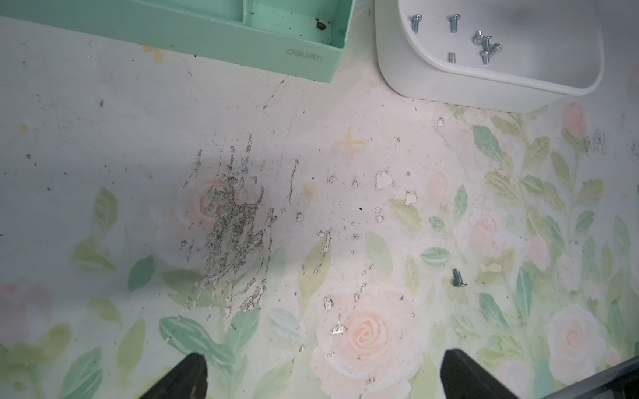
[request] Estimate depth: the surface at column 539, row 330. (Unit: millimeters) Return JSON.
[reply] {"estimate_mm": 274}
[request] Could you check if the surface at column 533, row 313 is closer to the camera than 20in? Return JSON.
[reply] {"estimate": true}
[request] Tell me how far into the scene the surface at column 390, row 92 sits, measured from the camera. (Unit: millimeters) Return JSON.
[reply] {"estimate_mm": 271}
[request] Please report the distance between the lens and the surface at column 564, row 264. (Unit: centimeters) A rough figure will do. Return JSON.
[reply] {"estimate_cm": 30}
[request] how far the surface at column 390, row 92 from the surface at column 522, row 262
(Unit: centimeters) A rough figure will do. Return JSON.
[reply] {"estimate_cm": 24}
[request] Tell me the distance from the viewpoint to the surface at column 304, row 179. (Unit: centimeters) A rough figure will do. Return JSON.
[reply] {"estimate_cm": 24}
